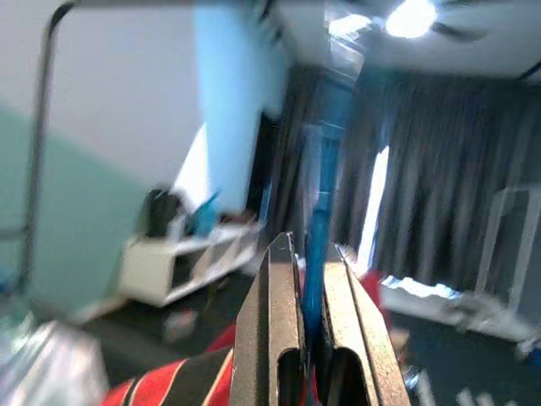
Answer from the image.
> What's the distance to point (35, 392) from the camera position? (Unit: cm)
47.5 centimetres
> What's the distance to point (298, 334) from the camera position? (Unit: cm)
6.7 centimetres
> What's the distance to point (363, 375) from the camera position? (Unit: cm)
6.2 centimetres
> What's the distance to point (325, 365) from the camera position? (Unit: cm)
7.1 centimetres
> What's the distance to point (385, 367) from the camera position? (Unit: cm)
6.4 centimetres
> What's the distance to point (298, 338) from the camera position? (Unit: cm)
6.6 centimetres
